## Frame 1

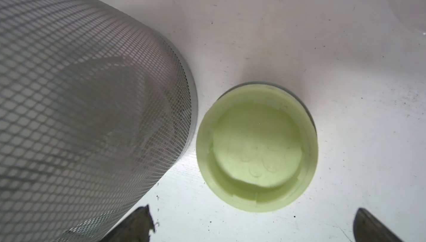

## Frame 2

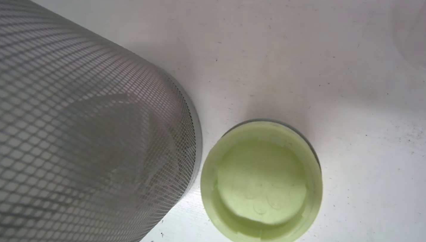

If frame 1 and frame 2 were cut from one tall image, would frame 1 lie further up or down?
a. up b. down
b.
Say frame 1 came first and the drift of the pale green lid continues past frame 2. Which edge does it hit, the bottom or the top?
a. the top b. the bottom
b.
